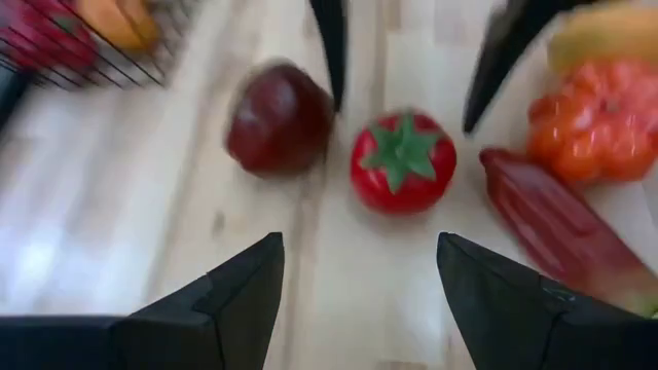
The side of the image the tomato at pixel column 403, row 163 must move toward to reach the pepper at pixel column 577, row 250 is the right.
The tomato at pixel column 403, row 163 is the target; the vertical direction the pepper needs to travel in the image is up.
